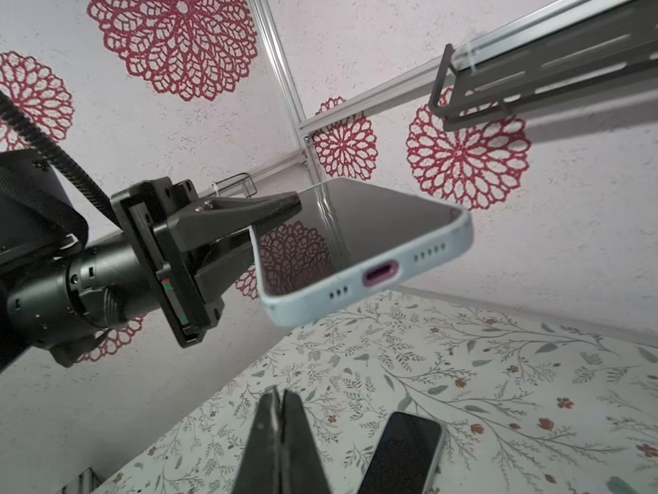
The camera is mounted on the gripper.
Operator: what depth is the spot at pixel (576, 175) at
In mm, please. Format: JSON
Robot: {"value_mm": 506}
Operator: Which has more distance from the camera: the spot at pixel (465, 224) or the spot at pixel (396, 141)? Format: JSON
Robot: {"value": "spot at pixel (396, 141)"}
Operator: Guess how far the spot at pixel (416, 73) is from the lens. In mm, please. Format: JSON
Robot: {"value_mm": 551}
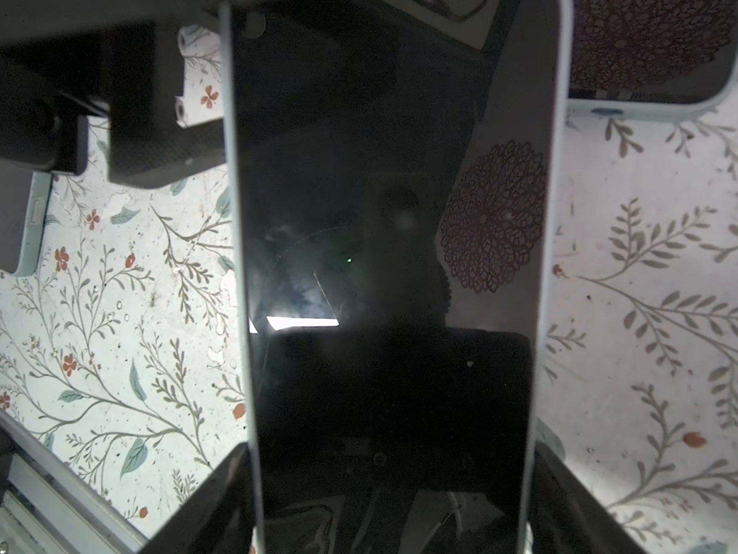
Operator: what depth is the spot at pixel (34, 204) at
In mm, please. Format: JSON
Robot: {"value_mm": 286}
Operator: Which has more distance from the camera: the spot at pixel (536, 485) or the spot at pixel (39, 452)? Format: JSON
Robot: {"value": "spot at pixel (39, 452)"}
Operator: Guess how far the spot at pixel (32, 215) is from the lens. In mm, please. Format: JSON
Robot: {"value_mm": 287}
